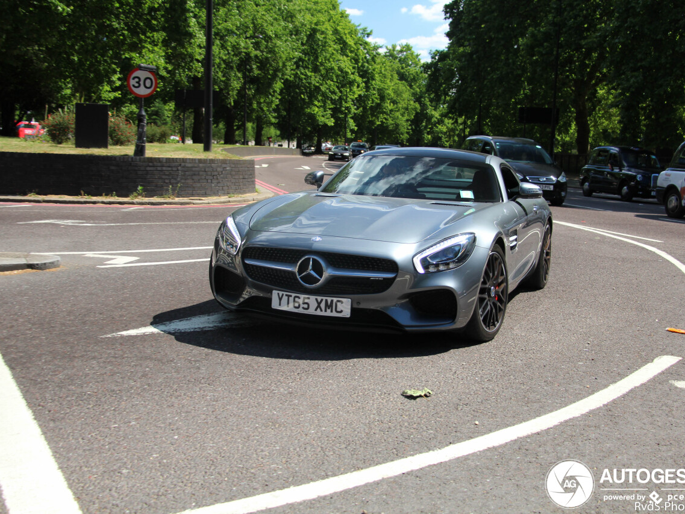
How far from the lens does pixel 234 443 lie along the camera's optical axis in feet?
10.7

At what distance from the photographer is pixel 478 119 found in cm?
5365

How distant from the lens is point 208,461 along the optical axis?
3078 mm

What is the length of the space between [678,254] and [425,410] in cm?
851

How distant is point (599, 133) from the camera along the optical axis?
75867 mm

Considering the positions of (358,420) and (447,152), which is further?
(447,152)

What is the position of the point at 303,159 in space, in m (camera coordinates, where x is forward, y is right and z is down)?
(63.78, -3.44, -8.72)

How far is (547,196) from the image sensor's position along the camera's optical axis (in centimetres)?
1994

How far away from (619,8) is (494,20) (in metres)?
15.7

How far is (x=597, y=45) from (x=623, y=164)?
10971mm

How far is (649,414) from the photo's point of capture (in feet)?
12.6

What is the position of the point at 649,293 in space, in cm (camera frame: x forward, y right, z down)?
(756, 326, 38)

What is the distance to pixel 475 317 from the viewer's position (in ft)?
16.3

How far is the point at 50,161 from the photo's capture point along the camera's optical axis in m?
16.5

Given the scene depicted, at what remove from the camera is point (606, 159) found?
2554cm

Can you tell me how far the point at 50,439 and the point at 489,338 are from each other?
312cm

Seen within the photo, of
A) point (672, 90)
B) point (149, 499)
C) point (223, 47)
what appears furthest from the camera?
point (223, 47)

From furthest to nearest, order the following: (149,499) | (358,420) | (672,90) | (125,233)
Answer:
(672,90), (125,233), (358,420), (149,499)

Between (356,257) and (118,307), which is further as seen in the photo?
(118,307)

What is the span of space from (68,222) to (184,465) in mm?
10046

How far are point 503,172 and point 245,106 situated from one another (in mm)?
46938

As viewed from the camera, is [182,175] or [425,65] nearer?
[182,175]

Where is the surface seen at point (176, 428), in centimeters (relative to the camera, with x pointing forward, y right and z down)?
(343, -79, 82)
